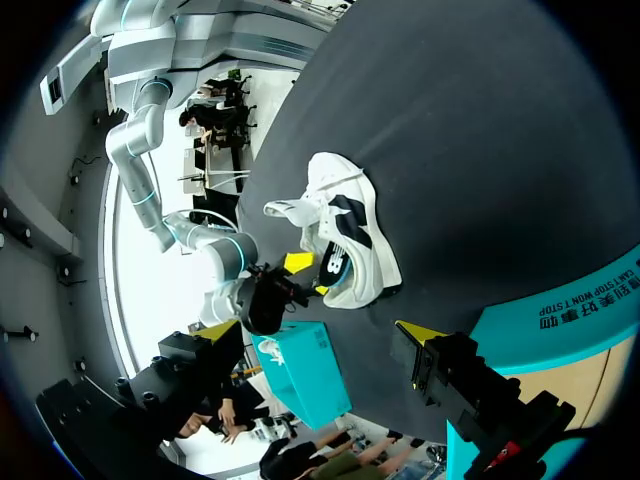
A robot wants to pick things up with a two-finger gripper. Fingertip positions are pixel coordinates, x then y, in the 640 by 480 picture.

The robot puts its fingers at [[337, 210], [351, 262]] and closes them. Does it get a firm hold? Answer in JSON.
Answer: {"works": false, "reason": "too_narrow"}

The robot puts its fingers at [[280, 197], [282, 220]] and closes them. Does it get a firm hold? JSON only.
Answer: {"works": true}

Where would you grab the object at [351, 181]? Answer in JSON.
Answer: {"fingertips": [[282, 193], [299, 237]]}

